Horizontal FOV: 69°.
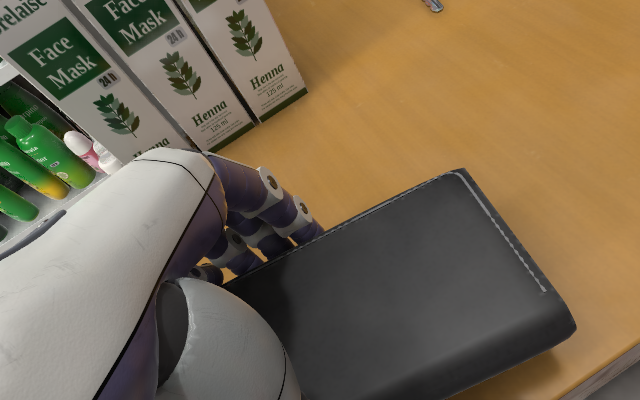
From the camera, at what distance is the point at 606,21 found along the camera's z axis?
284mm

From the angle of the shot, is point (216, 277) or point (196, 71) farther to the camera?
point (196, 71)

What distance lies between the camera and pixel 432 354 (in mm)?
162

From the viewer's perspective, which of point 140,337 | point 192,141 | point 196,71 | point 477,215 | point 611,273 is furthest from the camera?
point 192,141

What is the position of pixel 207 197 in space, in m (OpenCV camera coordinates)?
(-0.030, -0.001, 0.125)

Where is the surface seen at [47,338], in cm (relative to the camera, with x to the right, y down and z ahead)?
(-4.1, 2.1, 7.0)

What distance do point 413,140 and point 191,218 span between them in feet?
0.643

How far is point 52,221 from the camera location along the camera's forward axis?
10.0cm

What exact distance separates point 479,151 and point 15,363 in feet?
0.805

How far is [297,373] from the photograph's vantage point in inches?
6.92

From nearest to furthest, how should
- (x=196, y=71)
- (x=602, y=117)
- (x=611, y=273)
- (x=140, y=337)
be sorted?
(x=140, y=337) < (x=611, y=273) < (x=602, y=117) < (x=196, y=71)

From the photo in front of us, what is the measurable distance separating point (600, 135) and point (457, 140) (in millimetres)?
73

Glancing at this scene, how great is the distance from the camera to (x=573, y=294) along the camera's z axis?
20.9 cm

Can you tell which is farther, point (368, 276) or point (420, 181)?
point (420, 181)

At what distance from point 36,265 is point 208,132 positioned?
24.9 cm

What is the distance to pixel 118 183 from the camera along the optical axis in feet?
0.370

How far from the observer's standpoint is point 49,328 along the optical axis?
7.1 centimetres

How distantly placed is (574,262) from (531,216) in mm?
30

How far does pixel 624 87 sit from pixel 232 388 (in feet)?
0.871

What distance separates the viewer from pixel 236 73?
29.9 cm

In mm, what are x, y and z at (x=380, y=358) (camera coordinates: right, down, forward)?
(22, 58, 168)

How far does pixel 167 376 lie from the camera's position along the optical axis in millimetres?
93

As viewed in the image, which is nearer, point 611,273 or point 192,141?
point 611,273
